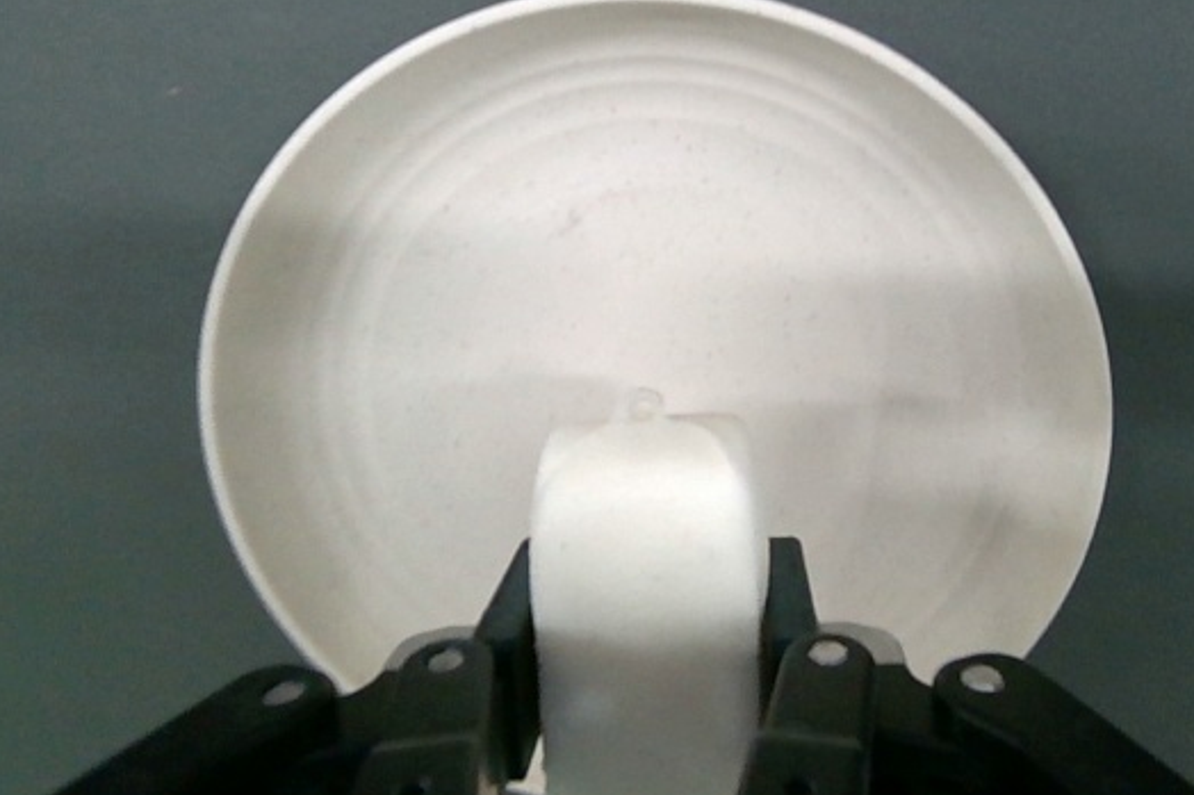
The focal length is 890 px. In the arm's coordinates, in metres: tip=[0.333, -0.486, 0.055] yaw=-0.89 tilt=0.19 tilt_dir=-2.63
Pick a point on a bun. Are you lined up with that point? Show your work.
Bun: pixel (643, 613)
Going straight down, the gripper lands at: (662, 626)
Error right in the picture ≈ 0.001 m
Error up in the picture ≈ 0.025 m
Picture right, in the arm's axes = (cos(yaw), sin(yaw)) = (cos(-0.89), sin(-0.89)) = (0.629, -0.777)
Picture up, in the arm's axes = (-sin(yaw), cos(yaw)) = (0.777, 0.629)
Move = error right · picture right + error up · picture up = 0.001 · (0.629, -0.777) + 0.025 · (0.777, 0.629) = (0.020, 0.015) m
Target = tip + move = (0.333, -0.486) + (0.020, 0.015) = (0.353, -0.471) m
Length of the move = √(0.020² + 0.015²) = 0.025 m
Lined up (within 0.02 m)? 0.025 ≥ 0.02, so no
